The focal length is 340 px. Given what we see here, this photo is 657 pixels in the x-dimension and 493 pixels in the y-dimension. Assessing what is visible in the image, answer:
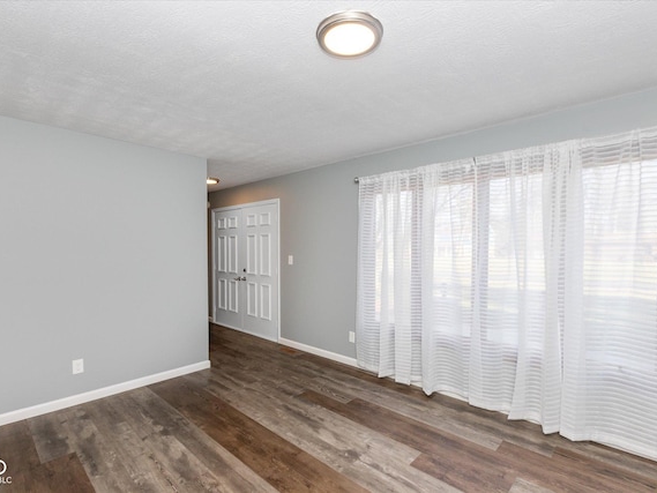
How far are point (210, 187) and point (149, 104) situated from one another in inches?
137

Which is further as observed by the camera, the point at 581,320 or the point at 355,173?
the point at 355,173

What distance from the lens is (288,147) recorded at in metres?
3.49

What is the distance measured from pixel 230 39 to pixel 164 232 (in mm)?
2417

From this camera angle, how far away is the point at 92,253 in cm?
305

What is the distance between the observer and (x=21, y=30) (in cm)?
158

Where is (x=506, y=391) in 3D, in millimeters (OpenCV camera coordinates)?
(1452, 1189, 2811)

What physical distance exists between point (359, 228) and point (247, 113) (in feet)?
5.61

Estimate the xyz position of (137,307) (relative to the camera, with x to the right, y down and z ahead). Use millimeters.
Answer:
(-1865, 598, 3343)

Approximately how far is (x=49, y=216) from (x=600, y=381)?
4.36 meters

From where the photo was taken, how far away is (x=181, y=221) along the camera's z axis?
3691 millimetres

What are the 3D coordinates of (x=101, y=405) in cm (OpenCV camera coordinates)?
(-196, 137, 294)

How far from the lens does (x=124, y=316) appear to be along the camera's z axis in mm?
3249

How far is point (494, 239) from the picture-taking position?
112 inches

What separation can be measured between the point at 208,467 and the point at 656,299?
9.80 ft

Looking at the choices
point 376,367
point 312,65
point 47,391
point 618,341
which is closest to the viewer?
point 312,65

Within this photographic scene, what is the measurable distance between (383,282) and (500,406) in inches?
57.5

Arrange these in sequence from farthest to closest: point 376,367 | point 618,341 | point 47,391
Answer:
point 376,367
point 47,391
point 618,341

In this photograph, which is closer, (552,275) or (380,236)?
(552,275)

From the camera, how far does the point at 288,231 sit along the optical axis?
185 inches

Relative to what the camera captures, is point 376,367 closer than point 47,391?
No

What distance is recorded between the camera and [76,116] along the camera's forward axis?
2.63 metres

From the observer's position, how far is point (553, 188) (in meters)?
2.56
